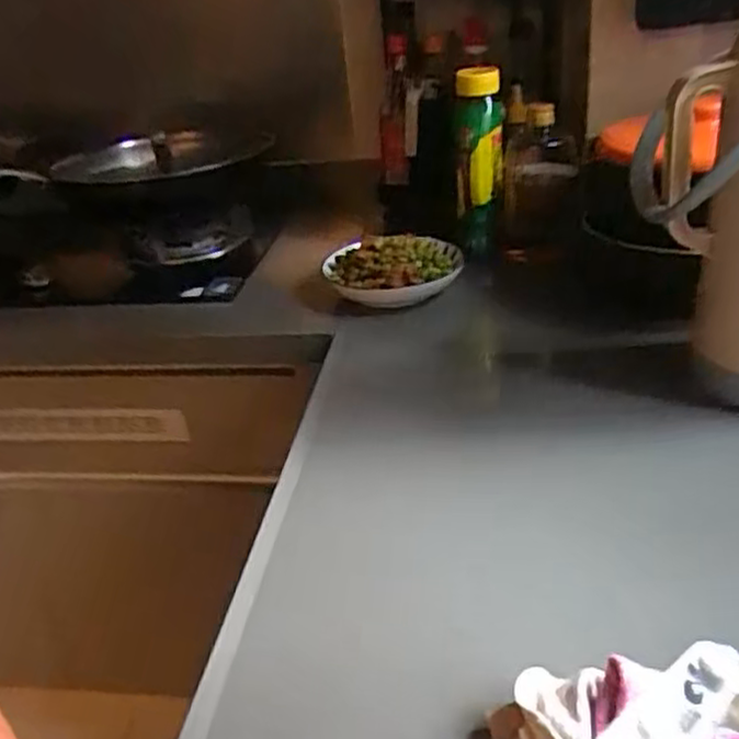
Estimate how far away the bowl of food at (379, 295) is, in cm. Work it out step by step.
Opposite edges: (321, 272), (463, 262)
True span ≈ 17.4 cm
Span in the image = √((463 − 321)² + (272 − 262)²) = 142 px
Focal length ≈ 760 px
Depth = focal length × true span ÷ span in the image = 760 × 17.4 ÷ 142 = 93.1 cm
